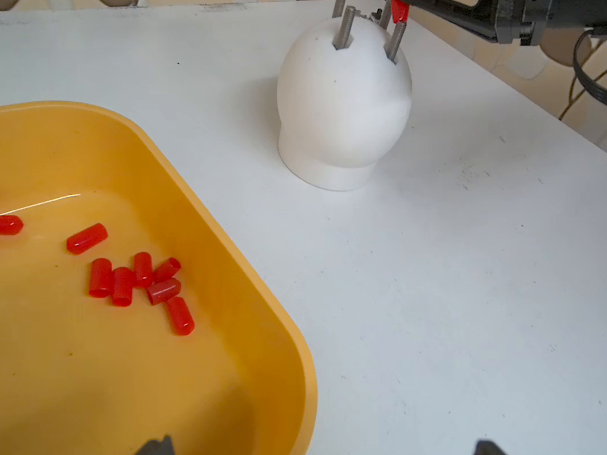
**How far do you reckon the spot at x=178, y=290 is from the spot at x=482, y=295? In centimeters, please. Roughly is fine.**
Roughly 24 centimeters in a straight line.

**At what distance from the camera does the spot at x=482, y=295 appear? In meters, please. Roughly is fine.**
The spot at x=482, y=295 sits about 0.31 meters away.

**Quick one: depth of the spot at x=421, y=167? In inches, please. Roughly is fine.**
Roughly 16 inches.

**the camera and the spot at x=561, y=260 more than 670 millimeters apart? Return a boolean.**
False

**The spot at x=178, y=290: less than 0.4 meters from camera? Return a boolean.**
True

